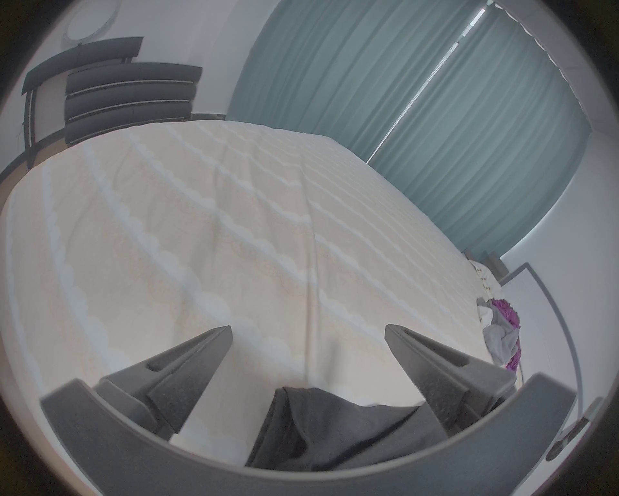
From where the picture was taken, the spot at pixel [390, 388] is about 0.133 metres away.
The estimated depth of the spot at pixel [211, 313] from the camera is 0.108 metres.
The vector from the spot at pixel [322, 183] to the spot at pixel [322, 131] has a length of 1.354 metres.
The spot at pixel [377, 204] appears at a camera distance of 0.475 metres.
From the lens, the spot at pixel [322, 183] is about 0.359 metres away.
